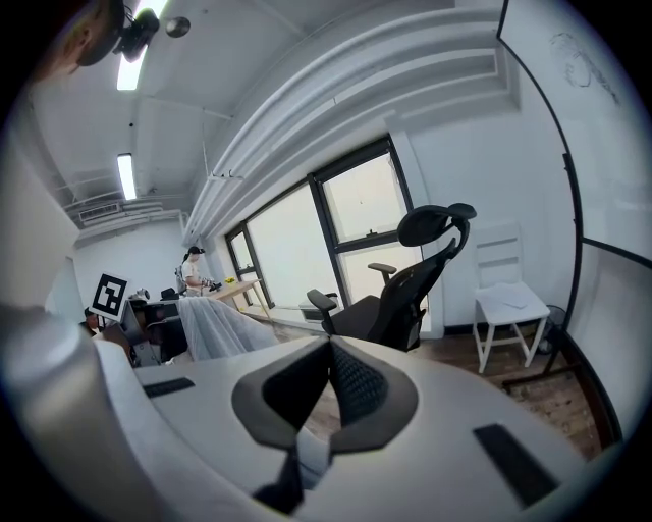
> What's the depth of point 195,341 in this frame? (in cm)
17.6 cm
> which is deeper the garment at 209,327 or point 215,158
Point 215,158
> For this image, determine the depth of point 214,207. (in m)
1.924 m
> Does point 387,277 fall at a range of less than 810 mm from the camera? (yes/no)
No
